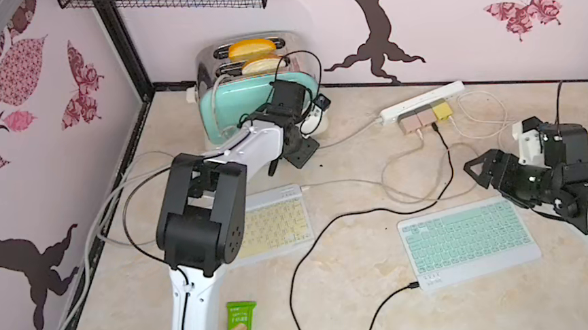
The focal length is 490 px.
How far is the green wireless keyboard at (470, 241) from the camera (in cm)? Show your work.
Opposite edges: (460, 206), (479, 276)
Physical span ~ 14.5 cm
Apparent span = sqrt((479 - 460)**2 + (276 - 206)**2) = 73 px
Depth = focal length * physical span / apparent span = 490 * 14.5 / 73 = 97.3 cm
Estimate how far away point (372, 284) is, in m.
0.910
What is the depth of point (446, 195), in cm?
103.6
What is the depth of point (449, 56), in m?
1.235
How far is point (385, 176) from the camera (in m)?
1.046
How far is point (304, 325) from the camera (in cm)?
86.2
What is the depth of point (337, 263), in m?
0.940
